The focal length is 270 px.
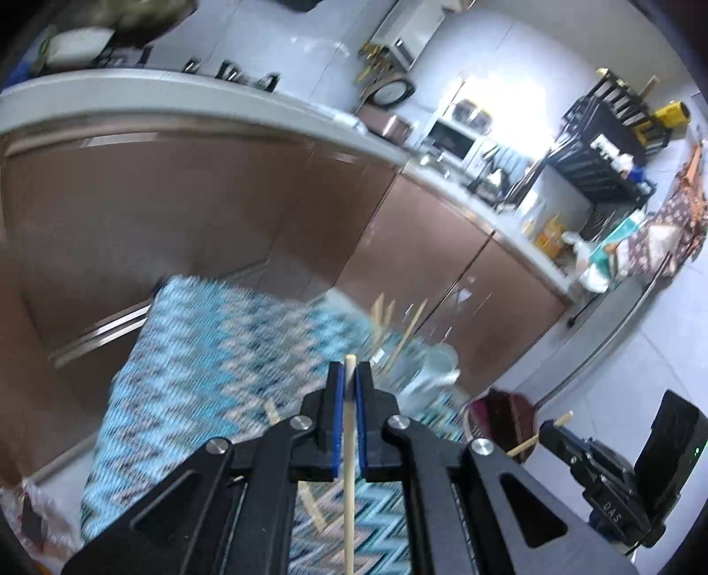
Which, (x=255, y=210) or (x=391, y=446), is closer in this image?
(x=391, y=446)

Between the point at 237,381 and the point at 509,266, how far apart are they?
1014 millimetres

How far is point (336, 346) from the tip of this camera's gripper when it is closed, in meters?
0.375

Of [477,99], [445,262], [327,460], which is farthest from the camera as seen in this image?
[477,99]

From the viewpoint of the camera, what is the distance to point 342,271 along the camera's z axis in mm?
1306

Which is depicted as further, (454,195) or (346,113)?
(346,113)

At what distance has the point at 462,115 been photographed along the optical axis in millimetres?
1220

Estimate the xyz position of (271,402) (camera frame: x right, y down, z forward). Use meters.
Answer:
(-0.113, 0.150, 0.357)

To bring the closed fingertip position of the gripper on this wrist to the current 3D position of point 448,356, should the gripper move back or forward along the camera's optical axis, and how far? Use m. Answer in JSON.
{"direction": "forward", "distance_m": 0.251}

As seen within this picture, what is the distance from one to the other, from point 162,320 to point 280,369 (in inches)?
8.26

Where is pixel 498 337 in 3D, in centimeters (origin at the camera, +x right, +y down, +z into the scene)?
(64.8, 17.2, 105.3)

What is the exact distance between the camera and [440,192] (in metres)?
0.975

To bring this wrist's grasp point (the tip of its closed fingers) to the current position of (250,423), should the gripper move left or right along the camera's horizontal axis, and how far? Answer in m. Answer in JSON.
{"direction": "left", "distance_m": 0.133}

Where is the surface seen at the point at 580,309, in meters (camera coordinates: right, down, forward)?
(0.873, 0.043, 0.755)

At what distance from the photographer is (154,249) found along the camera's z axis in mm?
350

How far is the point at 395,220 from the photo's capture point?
3.615 ft

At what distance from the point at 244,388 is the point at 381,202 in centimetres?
96.2

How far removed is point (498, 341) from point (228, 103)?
1.222 meters

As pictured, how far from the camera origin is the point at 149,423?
240mm

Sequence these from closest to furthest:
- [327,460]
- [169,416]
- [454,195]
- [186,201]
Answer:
[327,460], [169,416], [186,201], [454,195]

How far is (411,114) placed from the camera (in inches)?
53.43

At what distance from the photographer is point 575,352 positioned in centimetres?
69.4

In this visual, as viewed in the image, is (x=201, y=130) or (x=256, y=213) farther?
(x=256, y=213)

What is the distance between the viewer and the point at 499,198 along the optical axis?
120.9 centimetres

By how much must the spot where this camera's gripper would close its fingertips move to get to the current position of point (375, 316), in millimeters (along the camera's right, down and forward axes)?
(32, -11, 209)

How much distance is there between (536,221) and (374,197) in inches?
37.34

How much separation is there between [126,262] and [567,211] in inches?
72.80
